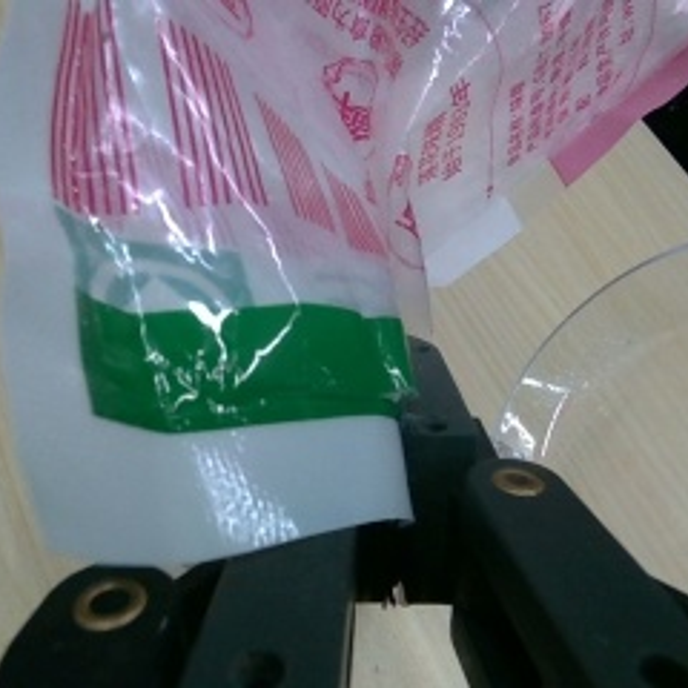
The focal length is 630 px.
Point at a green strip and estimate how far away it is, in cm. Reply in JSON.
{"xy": [288, 362], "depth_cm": 7.4}
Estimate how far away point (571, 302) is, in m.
0.357
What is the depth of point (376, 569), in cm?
7.9
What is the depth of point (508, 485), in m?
0.072
